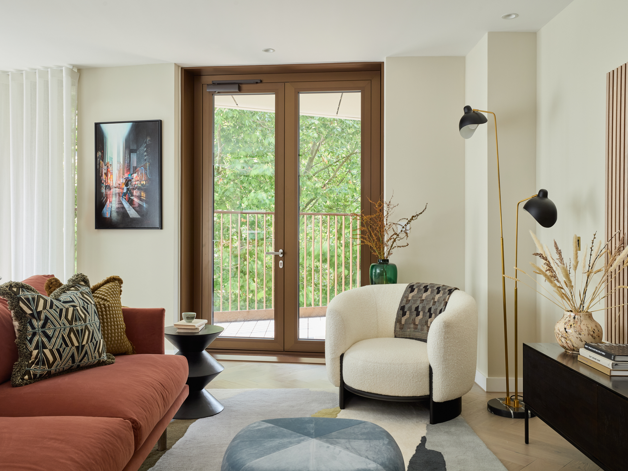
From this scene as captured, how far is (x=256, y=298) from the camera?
4239 millimetres

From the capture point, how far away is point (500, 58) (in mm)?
3218

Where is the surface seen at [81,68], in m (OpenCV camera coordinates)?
(-2.12, -1.53, 4.13)

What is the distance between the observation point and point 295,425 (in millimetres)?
1702

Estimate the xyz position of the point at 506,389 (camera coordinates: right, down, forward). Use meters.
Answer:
(1.23, 0.98, 2.85)

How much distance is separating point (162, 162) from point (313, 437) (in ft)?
10.0

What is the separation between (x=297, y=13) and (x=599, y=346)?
2.61 m

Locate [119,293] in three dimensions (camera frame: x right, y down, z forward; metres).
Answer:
(-1.08, 0.32, 2.50)

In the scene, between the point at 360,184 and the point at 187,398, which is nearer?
the point at 187,398

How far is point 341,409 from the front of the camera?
285 cm

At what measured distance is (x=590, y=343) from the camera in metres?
1.99

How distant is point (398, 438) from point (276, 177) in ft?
8.25

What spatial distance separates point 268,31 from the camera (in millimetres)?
3304

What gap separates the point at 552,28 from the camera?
118 inches

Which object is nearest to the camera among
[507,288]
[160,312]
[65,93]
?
[160,312]

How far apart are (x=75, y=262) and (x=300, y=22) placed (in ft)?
9.53

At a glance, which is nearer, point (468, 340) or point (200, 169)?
point (468, 340)

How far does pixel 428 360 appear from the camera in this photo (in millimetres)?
2618

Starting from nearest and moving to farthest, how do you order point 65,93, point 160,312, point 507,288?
point 160,312 → point 507,288 → point 65,93

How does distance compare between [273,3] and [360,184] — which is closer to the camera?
[273,3]

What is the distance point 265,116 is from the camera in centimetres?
419

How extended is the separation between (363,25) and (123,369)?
2681 mm

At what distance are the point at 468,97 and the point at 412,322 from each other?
1.91 meters
